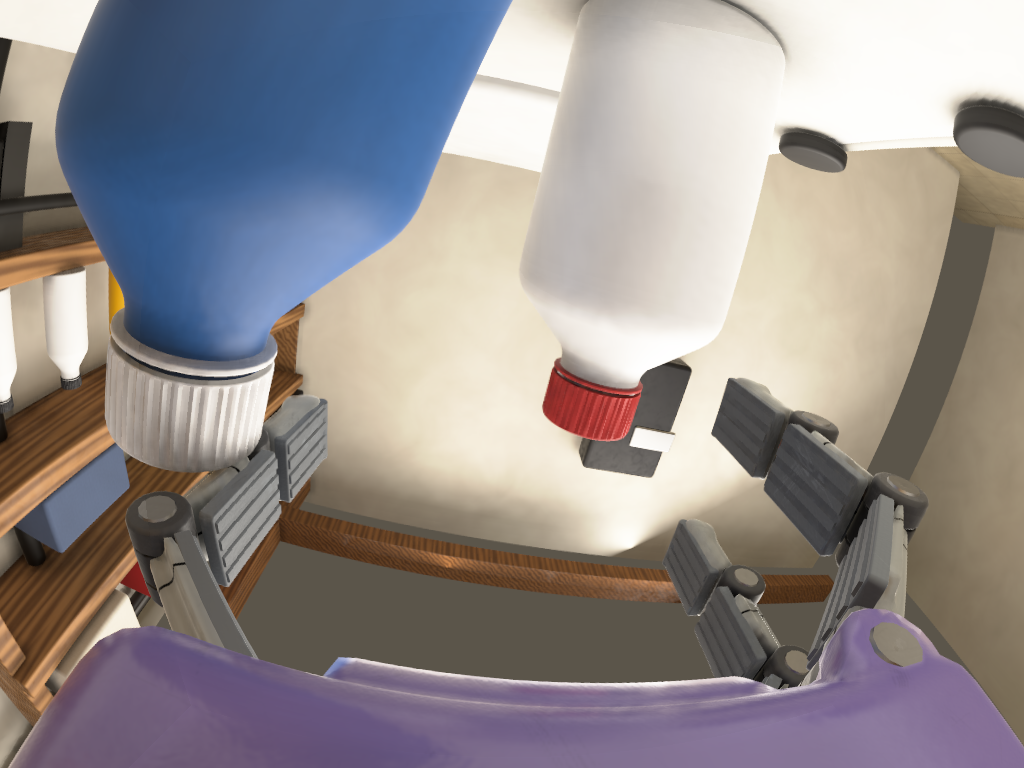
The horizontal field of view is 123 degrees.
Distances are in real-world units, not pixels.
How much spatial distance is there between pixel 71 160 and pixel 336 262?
52 millimetres

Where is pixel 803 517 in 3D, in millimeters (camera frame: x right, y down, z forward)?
(68, 31, 93)

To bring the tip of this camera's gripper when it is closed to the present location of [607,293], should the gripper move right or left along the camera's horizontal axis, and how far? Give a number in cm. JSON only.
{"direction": "right", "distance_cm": 3.7}

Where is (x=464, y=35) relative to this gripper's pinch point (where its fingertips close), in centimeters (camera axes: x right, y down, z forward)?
(-1.0, -8.3, -7.9)

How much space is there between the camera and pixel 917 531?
96.83 inches

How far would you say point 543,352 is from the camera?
202.3cm

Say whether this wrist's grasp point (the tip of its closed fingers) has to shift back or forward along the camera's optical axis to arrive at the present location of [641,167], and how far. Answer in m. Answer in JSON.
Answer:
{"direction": "forward", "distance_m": 0.025}

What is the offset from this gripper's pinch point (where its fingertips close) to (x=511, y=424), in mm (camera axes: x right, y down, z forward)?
(-4, 159, 1992)

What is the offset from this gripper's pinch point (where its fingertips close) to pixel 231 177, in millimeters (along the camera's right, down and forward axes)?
(-39, -51, -93)

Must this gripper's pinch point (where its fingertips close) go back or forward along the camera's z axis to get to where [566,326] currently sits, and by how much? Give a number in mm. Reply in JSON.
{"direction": "forward", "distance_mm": 69}

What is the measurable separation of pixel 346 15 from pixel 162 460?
90 mm

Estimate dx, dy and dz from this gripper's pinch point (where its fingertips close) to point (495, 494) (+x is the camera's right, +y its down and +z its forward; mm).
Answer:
(-82, 513, 2122)

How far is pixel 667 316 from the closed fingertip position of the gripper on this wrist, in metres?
0.092

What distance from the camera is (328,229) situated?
0.068 m

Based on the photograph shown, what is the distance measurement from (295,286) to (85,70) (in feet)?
0.183

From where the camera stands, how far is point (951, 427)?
2.347 m

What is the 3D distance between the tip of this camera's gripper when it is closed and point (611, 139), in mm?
132

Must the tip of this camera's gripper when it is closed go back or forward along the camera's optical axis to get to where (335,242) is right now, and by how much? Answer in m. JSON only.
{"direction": "back", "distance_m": 0.073}

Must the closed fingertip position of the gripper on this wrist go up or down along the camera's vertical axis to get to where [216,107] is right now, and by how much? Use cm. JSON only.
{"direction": "up", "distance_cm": 5.9}

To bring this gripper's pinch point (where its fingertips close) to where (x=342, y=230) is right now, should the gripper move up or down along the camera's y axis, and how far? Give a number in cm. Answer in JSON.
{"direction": "up", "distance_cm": 4.9}
